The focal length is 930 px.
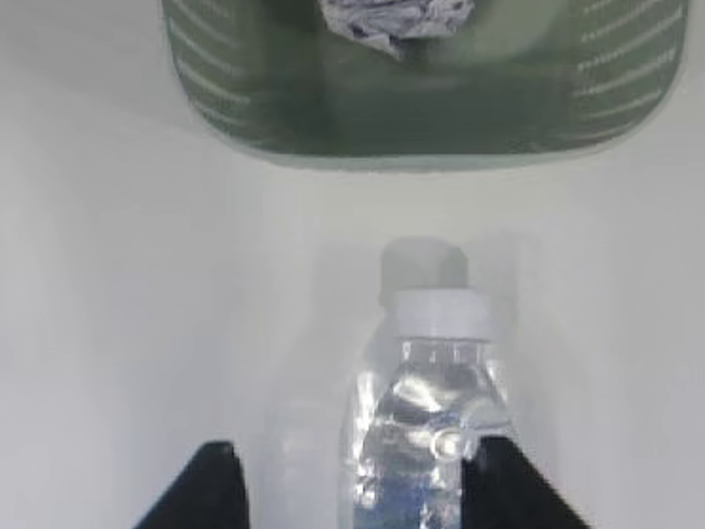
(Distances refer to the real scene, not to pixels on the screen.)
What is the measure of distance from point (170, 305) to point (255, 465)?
0.070 meters

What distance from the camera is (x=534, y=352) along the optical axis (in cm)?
36.0

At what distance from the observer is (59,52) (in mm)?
370

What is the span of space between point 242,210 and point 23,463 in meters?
0.128

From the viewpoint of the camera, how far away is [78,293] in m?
0.363

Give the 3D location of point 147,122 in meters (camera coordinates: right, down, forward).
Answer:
(-0.081, -0.056, 0.367)

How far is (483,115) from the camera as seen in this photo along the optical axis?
13.35 inches

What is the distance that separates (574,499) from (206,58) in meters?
0.211

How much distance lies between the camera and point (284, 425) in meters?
0.359

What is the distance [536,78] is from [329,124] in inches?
3.06

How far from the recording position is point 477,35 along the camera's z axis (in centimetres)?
34.6

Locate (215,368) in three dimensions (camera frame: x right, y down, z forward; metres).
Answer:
(-0.053, 0.040, 0.360)

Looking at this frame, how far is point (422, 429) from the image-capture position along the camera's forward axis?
31.7cm

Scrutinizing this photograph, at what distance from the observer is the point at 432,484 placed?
1.015 feet

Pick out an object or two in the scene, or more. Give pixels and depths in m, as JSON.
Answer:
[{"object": "basket", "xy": [422, 115], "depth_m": 0.339}]
